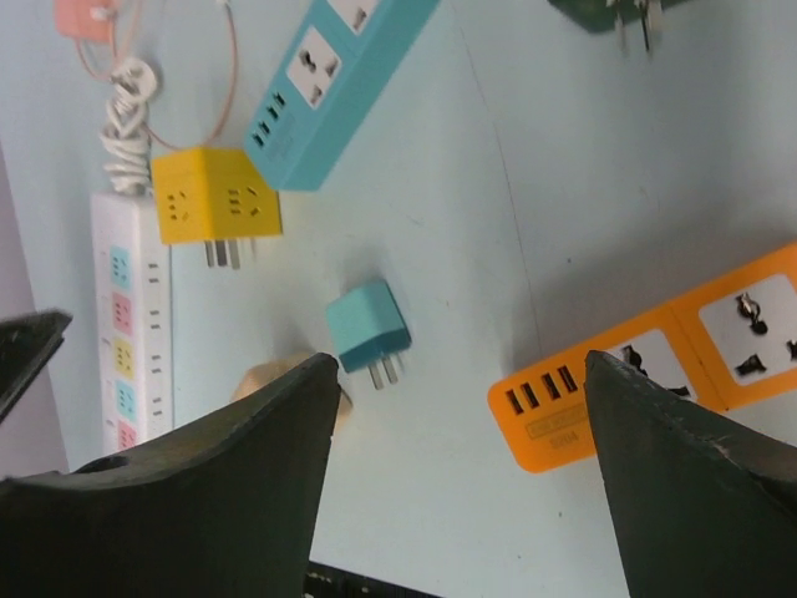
**Question:** Would packing the white power strip away shrink the tally of items left of the gripper in the camera's view?
**Answer:** Yes

**Question:** To close the horizontal gap between the yellow adapter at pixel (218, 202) and the gripper by moving only the gripper, should it be shifted right or left?
**Answer:** Left

**Question:** If this photo were mirrored side-to-side, on which side of centre would the white power strip be: right or left?
**Answer:** Right

